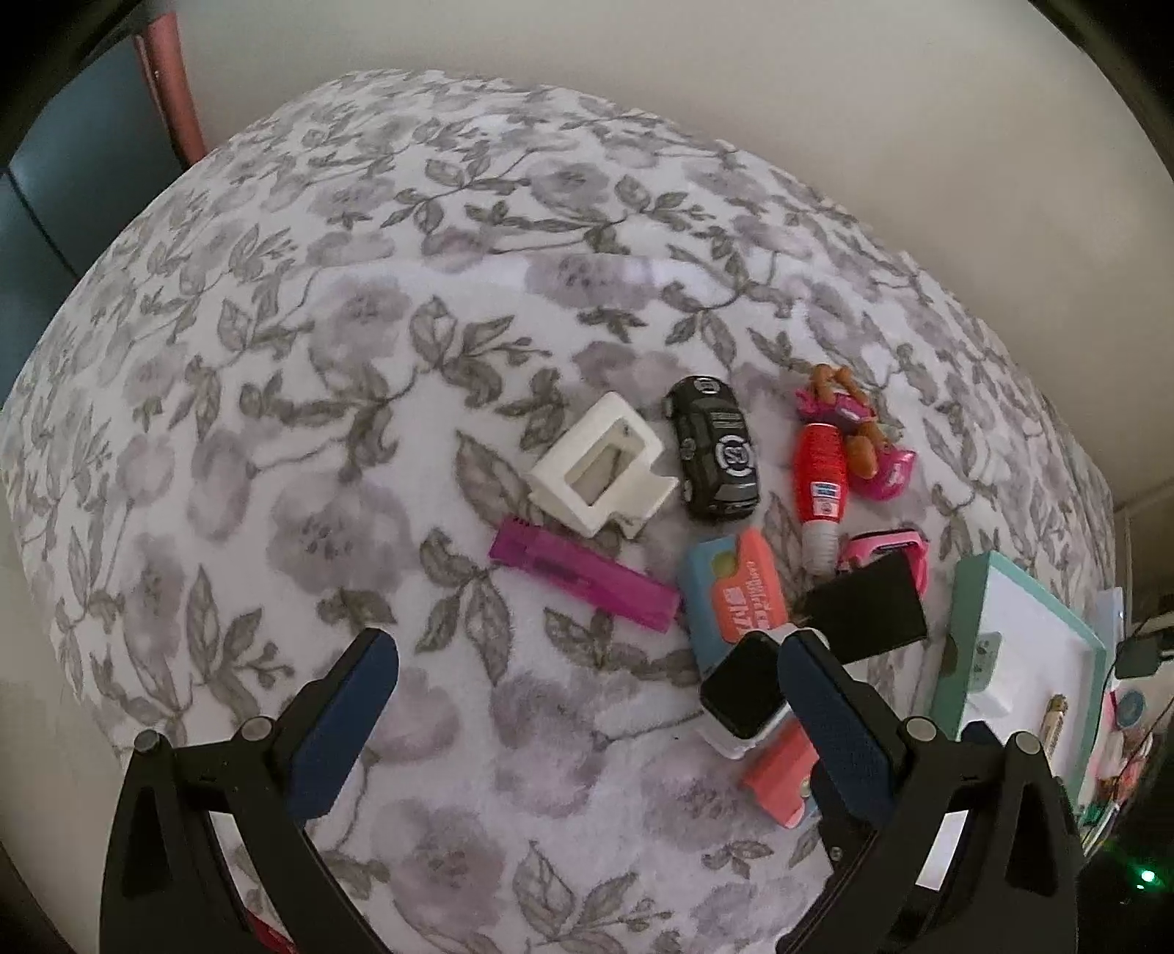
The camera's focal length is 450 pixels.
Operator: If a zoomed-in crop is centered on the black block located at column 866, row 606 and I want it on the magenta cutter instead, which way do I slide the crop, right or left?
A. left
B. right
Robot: A
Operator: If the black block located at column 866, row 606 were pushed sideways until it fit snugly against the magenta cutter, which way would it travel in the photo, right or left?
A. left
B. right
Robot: A
